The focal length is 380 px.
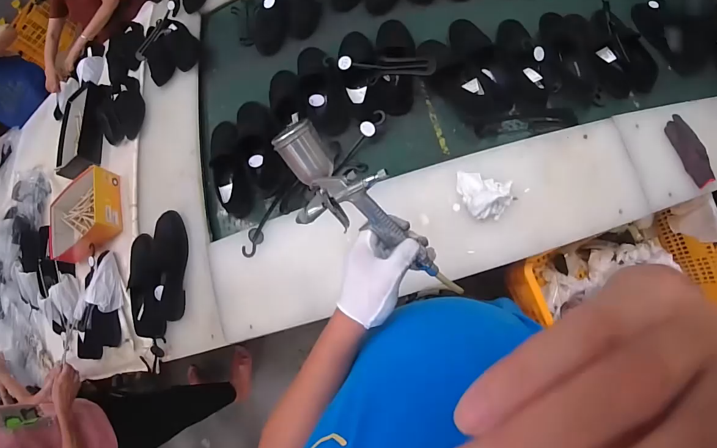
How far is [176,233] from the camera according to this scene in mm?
834

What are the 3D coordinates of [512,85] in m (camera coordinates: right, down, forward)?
(0.333, -0.317, 0.749)

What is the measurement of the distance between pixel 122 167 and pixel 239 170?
41.0 cm

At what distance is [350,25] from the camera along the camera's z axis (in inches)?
34.47

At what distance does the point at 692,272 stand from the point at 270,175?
4.120ft

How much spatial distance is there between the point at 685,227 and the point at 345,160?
0.990 metres

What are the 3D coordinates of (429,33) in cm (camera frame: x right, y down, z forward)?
(15.5, -47.1, 82.5)

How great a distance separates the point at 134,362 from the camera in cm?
81.5

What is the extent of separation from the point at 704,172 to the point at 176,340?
4.276ft

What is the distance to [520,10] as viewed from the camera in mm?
790

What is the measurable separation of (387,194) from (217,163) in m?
0.424

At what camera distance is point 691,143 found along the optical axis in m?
0.582

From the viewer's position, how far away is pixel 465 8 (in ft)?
2.714

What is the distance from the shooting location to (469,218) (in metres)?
0.709

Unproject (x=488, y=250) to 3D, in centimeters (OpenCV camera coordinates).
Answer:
(24.9, 5.0, 68.8)

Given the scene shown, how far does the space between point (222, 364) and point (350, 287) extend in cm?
138.5

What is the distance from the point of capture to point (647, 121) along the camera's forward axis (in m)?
0.644

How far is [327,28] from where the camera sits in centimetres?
89.0
